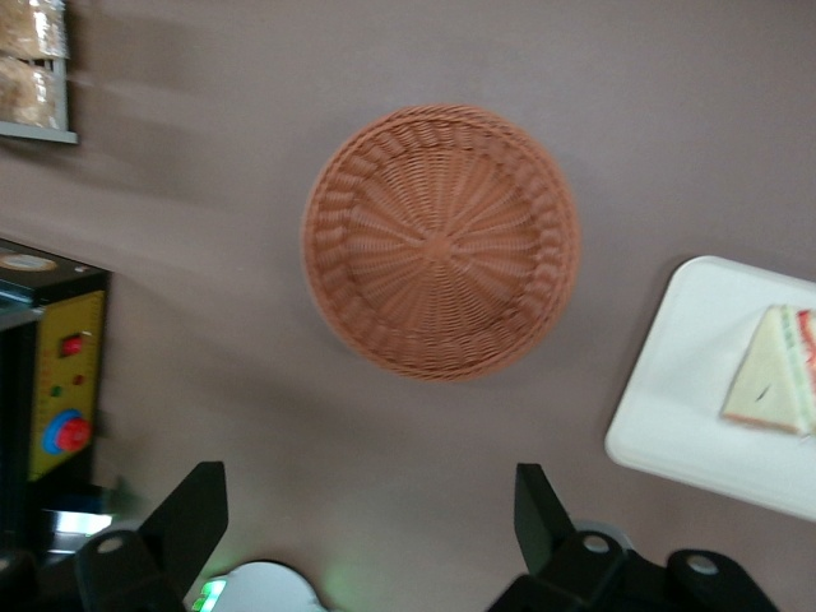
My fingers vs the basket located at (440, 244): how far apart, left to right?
Right 1.9 in.

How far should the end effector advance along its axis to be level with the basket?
16.5 in.

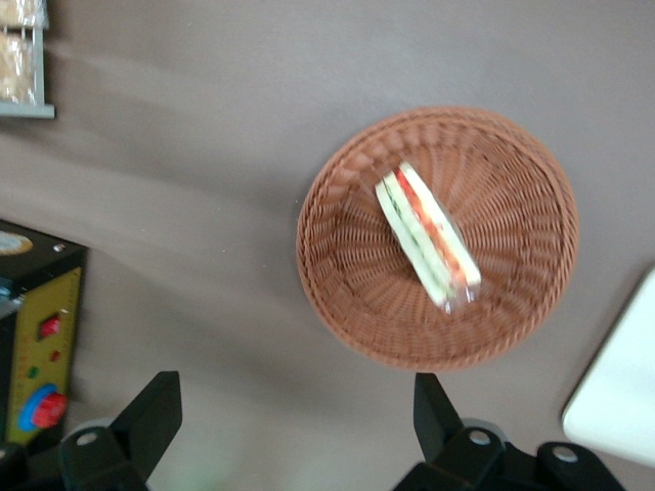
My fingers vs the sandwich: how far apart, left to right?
Right 4.2 in.

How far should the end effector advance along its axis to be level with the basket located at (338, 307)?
11.8 in.

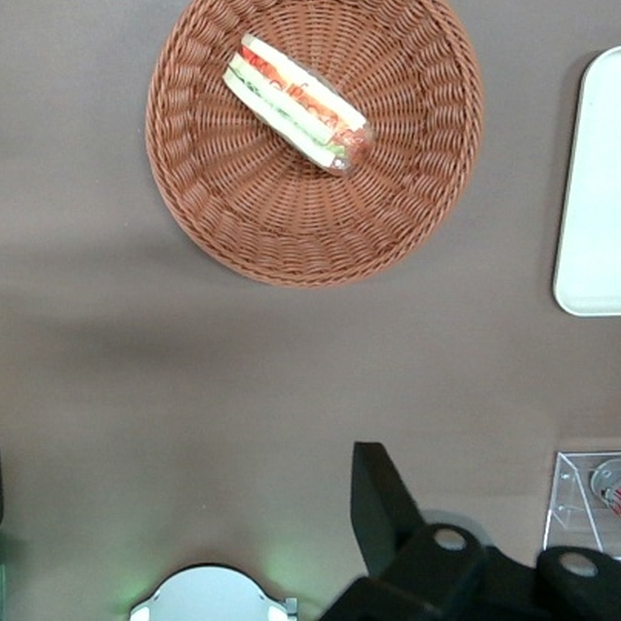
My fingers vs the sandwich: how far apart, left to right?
Right 2.8 in.

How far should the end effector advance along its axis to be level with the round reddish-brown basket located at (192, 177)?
16.3 in.

